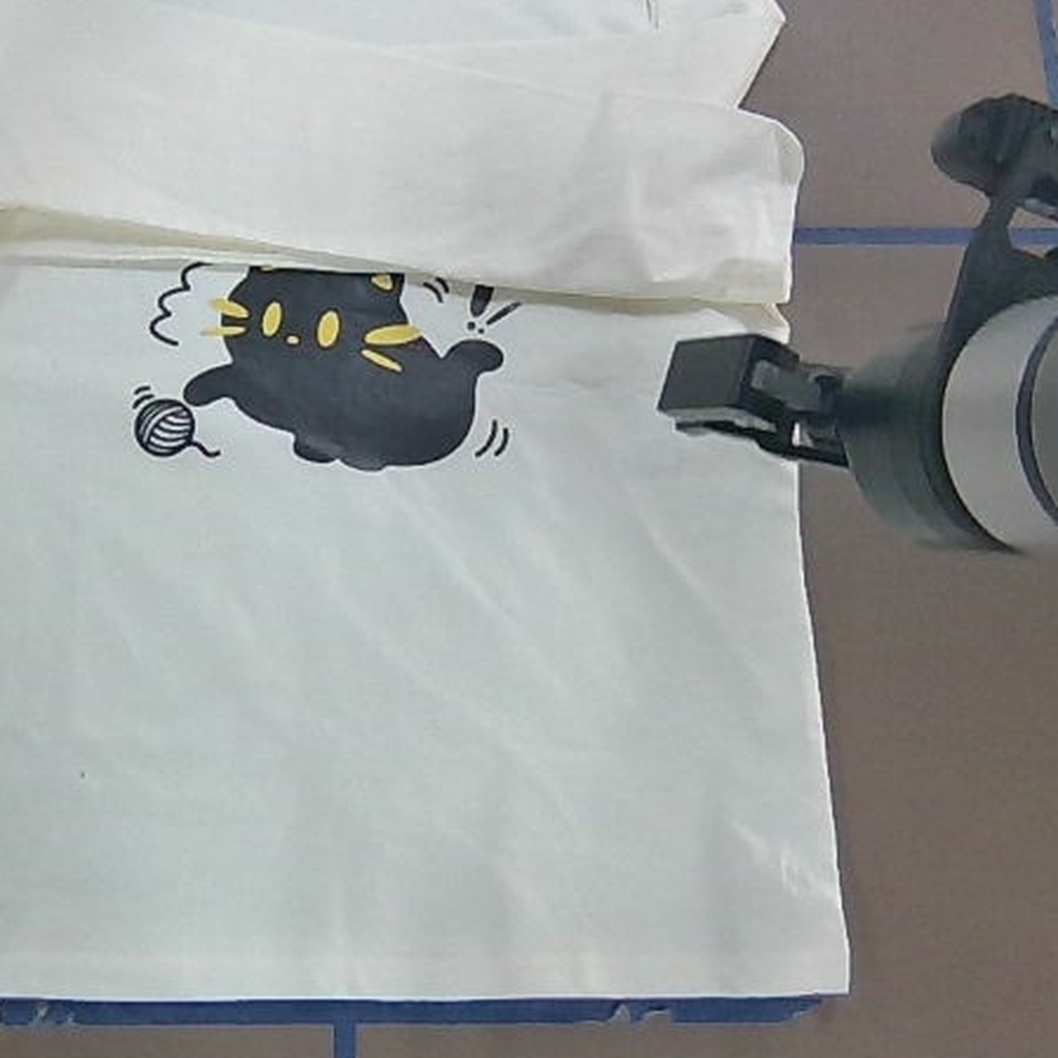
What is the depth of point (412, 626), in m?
0.82
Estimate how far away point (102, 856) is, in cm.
77.7
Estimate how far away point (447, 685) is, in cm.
81.0
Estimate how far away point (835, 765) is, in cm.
79.6
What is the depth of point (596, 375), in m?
0.86
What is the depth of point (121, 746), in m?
0.80
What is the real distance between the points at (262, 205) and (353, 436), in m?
0.14
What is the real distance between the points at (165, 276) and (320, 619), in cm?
20.8
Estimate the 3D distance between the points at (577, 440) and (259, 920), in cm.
28.6
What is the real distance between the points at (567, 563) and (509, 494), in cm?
4.6
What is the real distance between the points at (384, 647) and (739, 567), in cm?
18.4
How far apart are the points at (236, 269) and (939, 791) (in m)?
0.45
